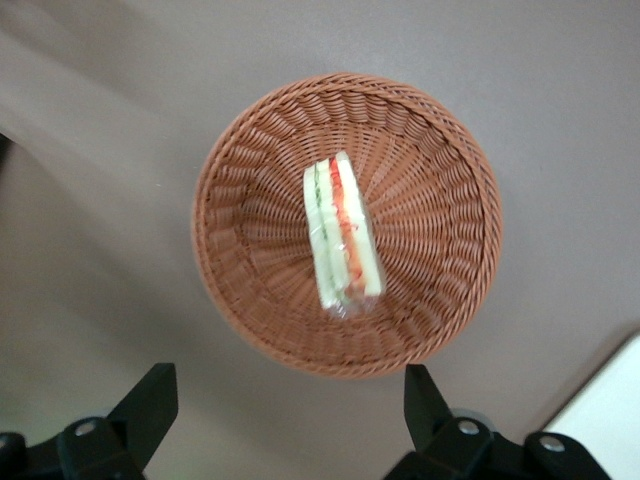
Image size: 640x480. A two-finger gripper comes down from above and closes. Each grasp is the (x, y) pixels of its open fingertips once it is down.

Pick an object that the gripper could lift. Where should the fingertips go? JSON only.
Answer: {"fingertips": [[304, 268], [388, 243]]}

